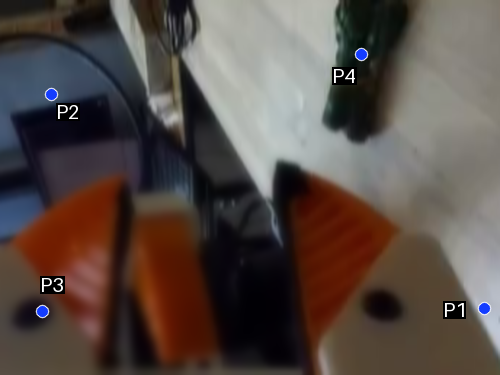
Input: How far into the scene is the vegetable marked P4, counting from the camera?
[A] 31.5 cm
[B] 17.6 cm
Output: A
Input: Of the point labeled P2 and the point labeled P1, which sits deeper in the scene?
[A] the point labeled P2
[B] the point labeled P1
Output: A
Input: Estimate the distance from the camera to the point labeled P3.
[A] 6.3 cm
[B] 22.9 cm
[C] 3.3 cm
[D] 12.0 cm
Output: D
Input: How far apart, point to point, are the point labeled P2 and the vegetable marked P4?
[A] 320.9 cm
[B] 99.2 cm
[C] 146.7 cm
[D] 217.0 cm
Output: A
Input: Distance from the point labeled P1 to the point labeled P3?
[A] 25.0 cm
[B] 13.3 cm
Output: A
